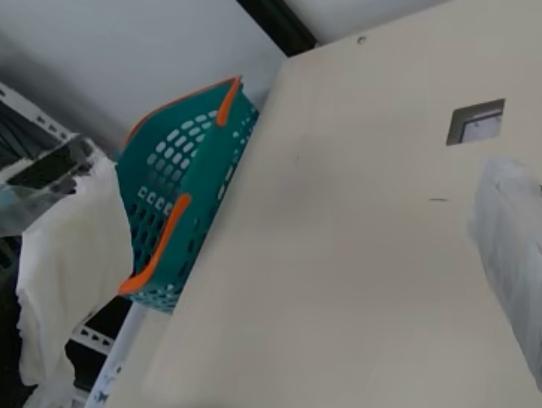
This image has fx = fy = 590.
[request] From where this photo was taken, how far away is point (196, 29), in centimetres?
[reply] 105.1 centimetres.
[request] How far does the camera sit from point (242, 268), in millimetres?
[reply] 745 millimetres.
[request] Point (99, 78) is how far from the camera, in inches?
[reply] 51.7 inches.
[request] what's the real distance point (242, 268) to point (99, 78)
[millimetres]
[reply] 747 millimetres.
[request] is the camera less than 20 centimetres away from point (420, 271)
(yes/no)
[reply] No.
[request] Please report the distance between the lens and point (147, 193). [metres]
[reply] 1.054 metres.
